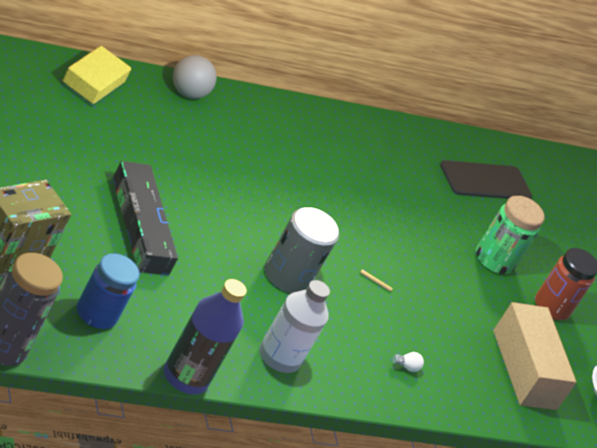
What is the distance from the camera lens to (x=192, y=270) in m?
3.699

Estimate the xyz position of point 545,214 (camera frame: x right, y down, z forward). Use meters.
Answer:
(0.395, -0.016, 4.151)

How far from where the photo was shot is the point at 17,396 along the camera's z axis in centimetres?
443.2

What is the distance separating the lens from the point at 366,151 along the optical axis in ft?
13.370

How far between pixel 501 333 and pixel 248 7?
63.6 cm

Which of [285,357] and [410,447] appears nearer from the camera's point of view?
[285,357]

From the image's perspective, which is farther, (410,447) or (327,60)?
(410,447)

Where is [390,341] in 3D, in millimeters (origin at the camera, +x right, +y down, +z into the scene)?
(134, 170, 3765)

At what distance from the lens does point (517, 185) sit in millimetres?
4163

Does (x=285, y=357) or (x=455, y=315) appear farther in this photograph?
(x=455, y=315)

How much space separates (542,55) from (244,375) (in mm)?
896

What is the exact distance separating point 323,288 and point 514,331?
0.393 metres

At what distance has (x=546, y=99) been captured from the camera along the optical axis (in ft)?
13.943

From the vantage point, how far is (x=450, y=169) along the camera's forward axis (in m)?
4.119

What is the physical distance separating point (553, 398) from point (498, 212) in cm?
32.8

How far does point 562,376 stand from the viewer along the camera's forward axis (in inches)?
148.19

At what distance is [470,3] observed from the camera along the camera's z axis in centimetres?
406.5
